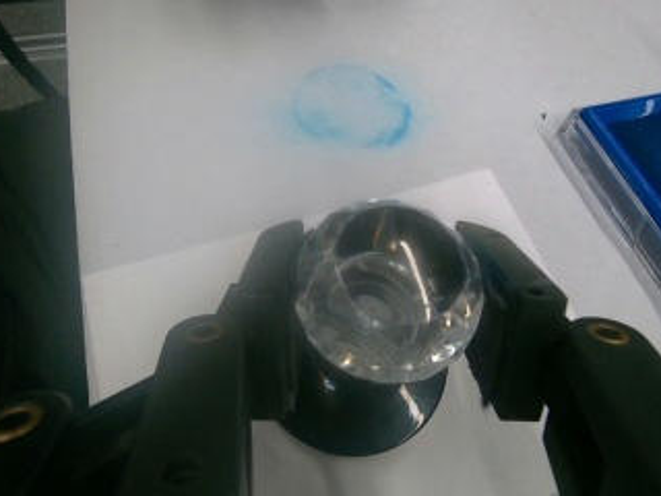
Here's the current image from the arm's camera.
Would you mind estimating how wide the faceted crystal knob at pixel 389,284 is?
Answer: Roughly 3.5 centimeters.
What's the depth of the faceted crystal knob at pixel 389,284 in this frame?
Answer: I'd estimate 8.7 centimeters.
